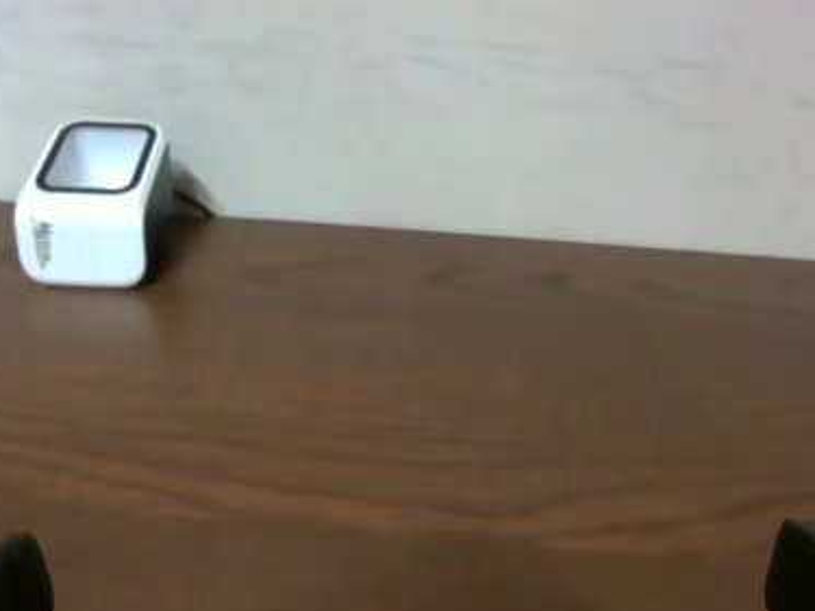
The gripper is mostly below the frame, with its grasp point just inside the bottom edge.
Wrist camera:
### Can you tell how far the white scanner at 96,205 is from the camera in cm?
46.5 cm

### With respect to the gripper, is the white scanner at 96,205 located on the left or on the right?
left

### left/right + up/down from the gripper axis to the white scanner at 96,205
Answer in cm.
left 20.1 cm, then down 4.3 cm

